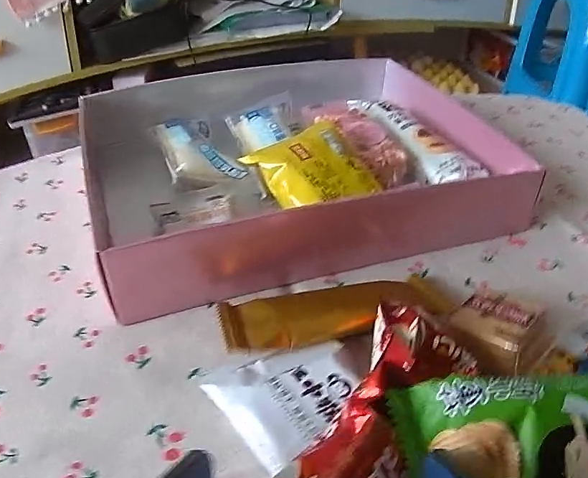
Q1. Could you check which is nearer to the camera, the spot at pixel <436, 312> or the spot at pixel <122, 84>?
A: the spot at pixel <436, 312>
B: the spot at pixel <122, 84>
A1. A

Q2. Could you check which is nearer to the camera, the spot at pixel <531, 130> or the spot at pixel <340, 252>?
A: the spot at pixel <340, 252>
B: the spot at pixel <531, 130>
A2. A

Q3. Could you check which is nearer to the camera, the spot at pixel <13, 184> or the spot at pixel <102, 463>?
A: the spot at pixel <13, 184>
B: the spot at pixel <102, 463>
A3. B

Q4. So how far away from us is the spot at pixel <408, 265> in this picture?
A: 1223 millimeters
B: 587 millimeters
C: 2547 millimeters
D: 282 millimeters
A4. D

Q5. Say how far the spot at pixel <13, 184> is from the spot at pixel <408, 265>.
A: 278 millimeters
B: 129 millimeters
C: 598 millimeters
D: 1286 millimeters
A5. A

